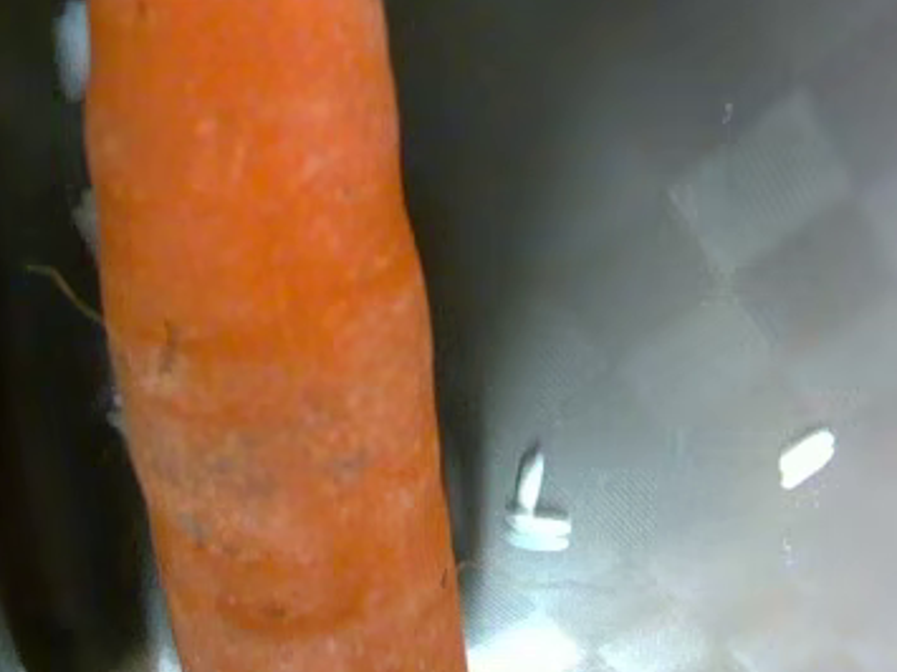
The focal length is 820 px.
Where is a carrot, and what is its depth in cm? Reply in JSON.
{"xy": [258, 256], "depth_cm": 5.6}
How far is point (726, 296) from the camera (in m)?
0.07
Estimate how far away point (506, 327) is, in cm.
7.5
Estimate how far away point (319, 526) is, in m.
0.06
